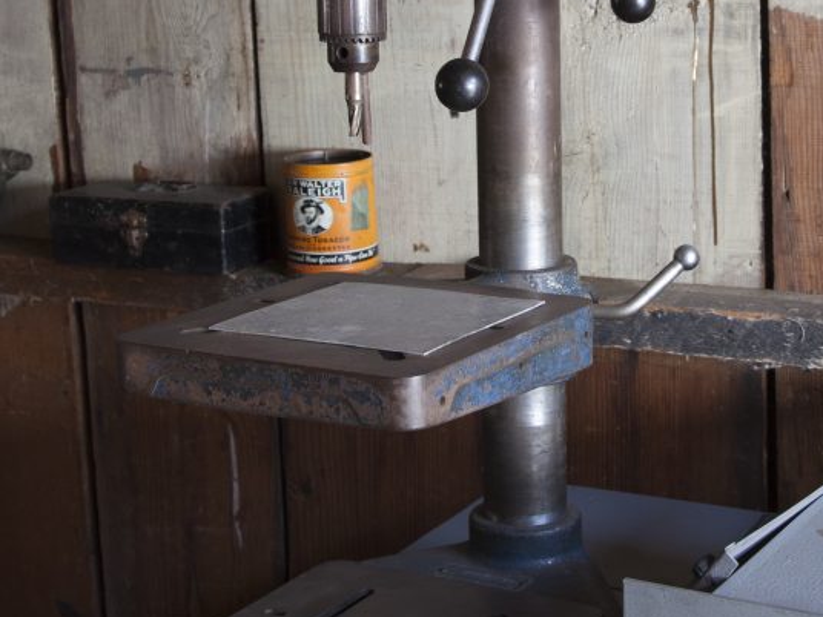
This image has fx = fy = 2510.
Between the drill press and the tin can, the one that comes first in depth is the drill press.
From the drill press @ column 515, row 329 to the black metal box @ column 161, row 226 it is 0.6m.
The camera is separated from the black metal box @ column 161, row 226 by 2.0m.
